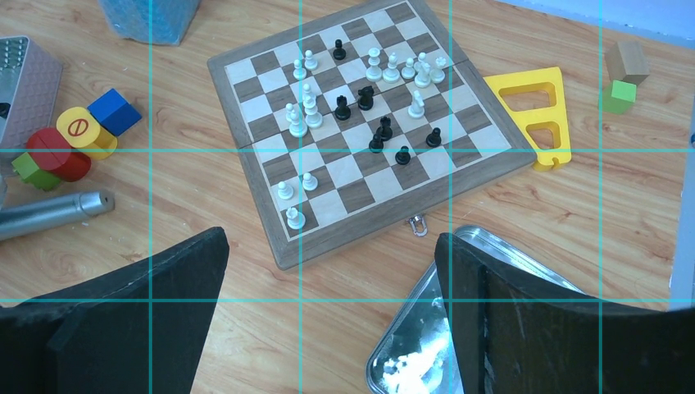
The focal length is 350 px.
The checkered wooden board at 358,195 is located 8.3 in from the end effector's fingertips.
